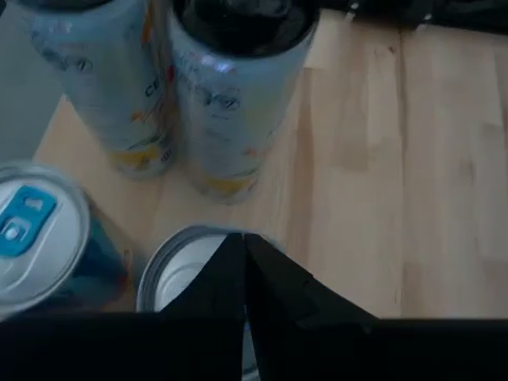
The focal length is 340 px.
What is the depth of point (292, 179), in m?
0.427
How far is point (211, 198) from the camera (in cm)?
25.3
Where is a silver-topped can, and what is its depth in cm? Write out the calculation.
Location: (23, 254)
Edge pixels: (23, 161), (31, 306)
Size in the image = √((31 - 23)² + (306 - 161)²) = 145 px
Physical size ≈ 5.1 cm
Distance = focal length · physical size / size in the image = 340 · 5.1 / 145 = 12.0 cm
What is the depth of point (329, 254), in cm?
39.6
